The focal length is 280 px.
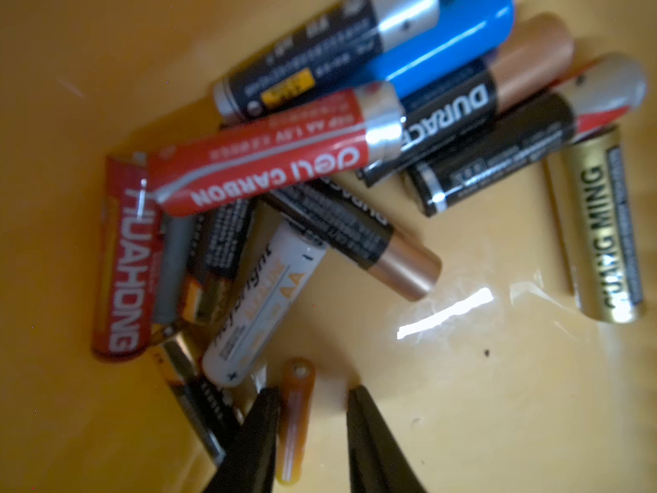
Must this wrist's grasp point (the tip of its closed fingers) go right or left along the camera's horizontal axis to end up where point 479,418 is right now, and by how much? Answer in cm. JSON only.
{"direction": "right", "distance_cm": 5.7}

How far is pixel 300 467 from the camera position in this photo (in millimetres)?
96

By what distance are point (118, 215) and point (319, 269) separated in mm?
51

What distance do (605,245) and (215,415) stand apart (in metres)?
0.115

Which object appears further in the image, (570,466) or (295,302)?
(570,466)

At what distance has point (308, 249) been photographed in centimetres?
6.8

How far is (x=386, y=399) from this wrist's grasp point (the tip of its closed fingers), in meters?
0.024

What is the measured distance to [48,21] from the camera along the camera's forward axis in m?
0.061

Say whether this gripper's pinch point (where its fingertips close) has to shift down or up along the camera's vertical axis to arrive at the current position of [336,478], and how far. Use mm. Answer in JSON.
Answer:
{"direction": "down", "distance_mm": 34}

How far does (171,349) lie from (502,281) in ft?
0.321

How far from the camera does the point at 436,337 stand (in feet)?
0.293

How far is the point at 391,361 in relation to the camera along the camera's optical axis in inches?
3.61

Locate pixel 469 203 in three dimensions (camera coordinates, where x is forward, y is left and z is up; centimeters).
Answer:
(7.8, -3.9, 1.1)

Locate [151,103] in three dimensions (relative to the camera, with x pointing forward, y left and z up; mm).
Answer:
(68, 46, 34)

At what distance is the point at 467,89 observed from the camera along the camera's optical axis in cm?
6.3

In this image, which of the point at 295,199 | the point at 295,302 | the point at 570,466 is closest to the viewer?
the point at 295,199

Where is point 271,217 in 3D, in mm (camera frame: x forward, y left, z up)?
(76, 16, 8)

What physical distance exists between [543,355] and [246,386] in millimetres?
97

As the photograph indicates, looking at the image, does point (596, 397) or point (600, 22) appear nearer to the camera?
point (600, 22)

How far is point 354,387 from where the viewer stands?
9.4 centimetres

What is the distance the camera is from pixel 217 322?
83 mm

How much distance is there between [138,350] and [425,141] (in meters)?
0.089

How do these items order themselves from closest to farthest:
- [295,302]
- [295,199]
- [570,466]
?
[295,199], [295,302], [570,466]

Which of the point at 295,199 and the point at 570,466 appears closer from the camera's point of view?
the point at 295,199

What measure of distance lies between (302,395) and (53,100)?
0.102 meters

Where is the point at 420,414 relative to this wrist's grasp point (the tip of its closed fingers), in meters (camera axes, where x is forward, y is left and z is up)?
(0.002, -0.036, -0.005)

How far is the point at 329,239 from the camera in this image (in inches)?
2.63
